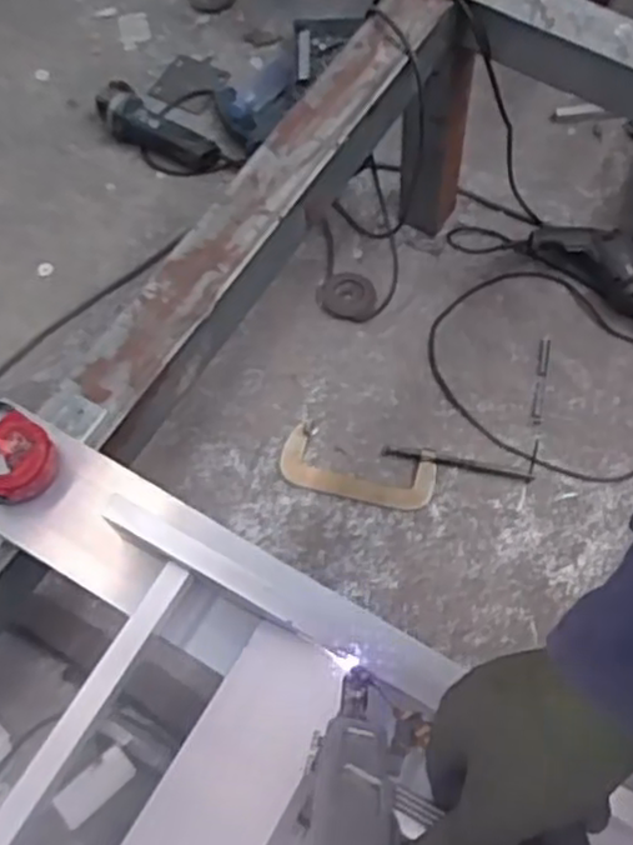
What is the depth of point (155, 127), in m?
1.537
